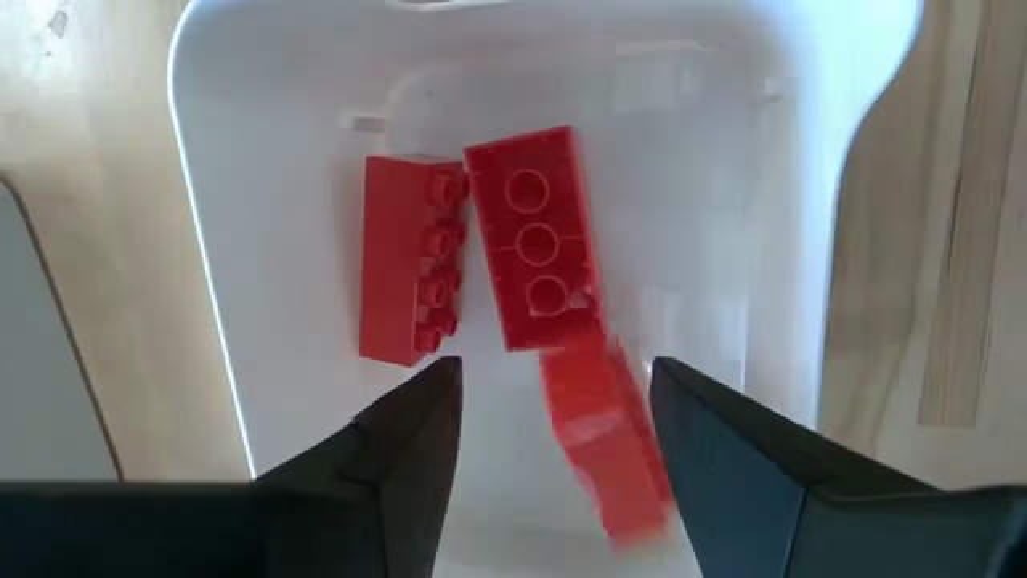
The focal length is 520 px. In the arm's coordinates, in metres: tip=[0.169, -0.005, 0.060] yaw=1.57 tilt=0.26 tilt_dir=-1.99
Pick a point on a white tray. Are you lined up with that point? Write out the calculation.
White tray: at (714, 93)
Where the gripper would land: (591, 315)
Gap right in the image ≈ 0.033 m
Gap up in the image ≈ 0.066 m
Image right, in the arm's axes = (cos(yaw), sin(yaw)) = (cos(1.57), sin(1.57)) = (0.001, 1.000)
Image up, in the arm's axes = (-sin(yaw), cos(yaw)) = (-1.000, 0.001)
Move = gap right × image right + gap up × image up = 0.033 × (0.001, 1.000) + 0.066 × (-1.000, 0.001) = (-0.066, 0.033) m
New position = tip + move = (0.169, -0.005) + (-0.066, 0.033) = (0.103, 0.028) m
Length of the move = √((-0.066)² + 0.033²) = 0.074 m
Lined up (within 0.02 m)? 0.074 ≥ 0.02, so no
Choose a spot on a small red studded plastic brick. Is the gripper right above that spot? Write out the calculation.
Small red studded plastic brick: at (594, 395)
Where the gripper would land: (591, 315)
Gap right in the image ≈ 0.002 m
Gap up in the image ≈ -0.024 m
Image right, in the arm's axes = (cos(yaw), sin(yaw)) = (cos(1.57), sin(1.57)) = (0.001, 1.000)
Image up, in the arm's axes = (-sin(yaw), cos(yaw)) = (-1.000, 0.001)
Move = gap right × image right + gap up × image up = 0.002 × (0.001, 1.000) + (-0.024) × (-1.000, 0.001) = (0.024, 0.002) m
New position = tip + move = (0.169, -0.005) + (0.024, 0.002) = (0.193, -0.003) m
Length of the move = √(0.024² + 0.002²) = 0.024 m
Lined up (within 0.02 m)? 0.024 ≥ 0.02, so no
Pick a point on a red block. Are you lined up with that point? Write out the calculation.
Red block: at (414, 185)
Where the gripper would land: (591, 315)
Gap right in the image ≈ -0.052 m
Gap up in the image ≈ 0.039 m
Image right, in the arm's axes = (cos(yaw), sin(yaw)) = (cos(1.57), sin(1.57)) = (0.001, 1.000)
Image up, in the arm's axes = (-sin(yaw), cos(yaw)) = (-1.000, 0.001)
Move = gap right × image right + gap up × image up = -0.052 × (0.001, 1.000) + 0.039 × (-1.000, 0.001) = (-0.039, -0.052) m
New position = tip + move = (0.169, -0.005) + (-0.039, -0.052) = (0.130, -0.057) m
Length of the move = √((-0.039)² + (-0.052)²) = 0.065 m
Lined up (within 0.02 m)? 0.065 ≥ 0.02, so no
